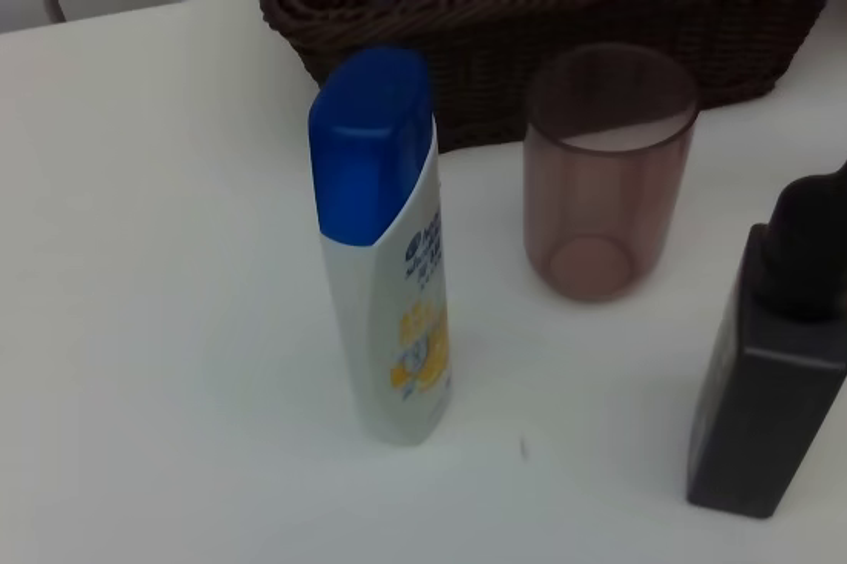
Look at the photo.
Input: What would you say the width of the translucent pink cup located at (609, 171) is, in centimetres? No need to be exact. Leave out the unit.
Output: 7
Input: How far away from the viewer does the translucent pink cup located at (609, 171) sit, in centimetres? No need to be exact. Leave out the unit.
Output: 38
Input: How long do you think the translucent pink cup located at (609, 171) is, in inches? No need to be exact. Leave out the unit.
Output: 5
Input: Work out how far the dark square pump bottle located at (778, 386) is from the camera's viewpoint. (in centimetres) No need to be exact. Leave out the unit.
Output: 31
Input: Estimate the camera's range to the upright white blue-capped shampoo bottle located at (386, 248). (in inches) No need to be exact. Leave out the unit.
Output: 13
